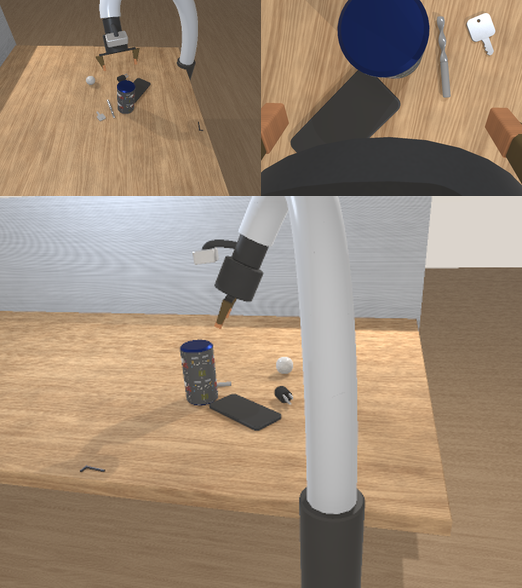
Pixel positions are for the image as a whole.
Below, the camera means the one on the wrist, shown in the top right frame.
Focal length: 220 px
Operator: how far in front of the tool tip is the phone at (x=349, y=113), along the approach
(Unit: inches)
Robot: The phone at (x=349, y=113): 5.3 in.
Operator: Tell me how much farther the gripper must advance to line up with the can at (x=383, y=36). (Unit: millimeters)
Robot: About 59 mm along the axis.
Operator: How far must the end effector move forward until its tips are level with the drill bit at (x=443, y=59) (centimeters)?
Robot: 15.4 cm more.
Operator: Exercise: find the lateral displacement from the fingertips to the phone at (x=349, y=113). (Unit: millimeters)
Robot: For the phone at (x=349, y=113): 51 mm left.
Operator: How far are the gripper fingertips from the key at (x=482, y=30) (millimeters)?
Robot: I'd put it at 200 mm.
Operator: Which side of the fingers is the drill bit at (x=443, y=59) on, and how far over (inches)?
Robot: Best guess: 2.6 in right.
